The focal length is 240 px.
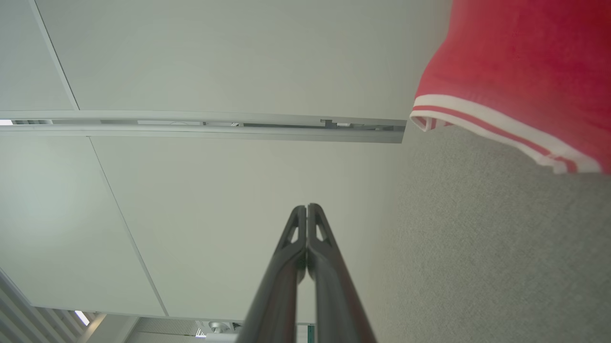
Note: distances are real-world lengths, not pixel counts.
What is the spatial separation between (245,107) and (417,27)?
1.638ft

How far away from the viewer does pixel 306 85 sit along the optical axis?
0.659 meters

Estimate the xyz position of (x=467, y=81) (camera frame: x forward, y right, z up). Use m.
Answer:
(0.142, 0.100, 0.066)

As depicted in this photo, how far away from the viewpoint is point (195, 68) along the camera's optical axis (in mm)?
655

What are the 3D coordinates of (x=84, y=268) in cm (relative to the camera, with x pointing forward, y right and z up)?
(108.9, -106.0, -38.3)

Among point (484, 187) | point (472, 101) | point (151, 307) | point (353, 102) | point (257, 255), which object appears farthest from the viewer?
point (151, 307)

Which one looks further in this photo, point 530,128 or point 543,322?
point 543,322

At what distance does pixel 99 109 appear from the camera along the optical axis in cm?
72.8

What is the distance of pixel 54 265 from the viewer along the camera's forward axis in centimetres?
108.2

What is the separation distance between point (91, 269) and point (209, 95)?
107.6 cm

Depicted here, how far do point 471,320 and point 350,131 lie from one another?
1.926 feet

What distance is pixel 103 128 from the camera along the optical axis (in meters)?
0.748

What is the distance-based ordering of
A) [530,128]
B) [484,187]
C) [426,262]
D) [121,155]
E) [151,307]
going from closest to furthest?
[530,128]
[484,187]
[426,262]
[121,155]
[151,307]

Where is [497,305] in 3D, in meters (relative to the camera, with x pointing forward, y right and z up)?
(0.182, 0.154, -0.093)

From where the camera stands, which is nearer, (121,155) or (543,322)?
(543,322)

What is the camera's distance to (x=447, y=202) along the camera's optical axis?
0.841 feet

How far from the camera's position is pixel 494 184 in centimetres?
19.1

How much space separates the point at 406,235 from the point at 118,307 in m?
1.556

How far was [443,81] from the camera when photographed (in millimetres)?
158

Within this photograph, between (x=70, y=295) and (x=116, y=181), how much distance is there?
848mm

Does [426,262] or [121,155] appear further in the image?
[121,155]

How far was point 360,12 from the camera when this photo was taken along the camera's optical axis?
564 mm

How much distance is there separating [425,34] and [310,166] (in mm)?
465
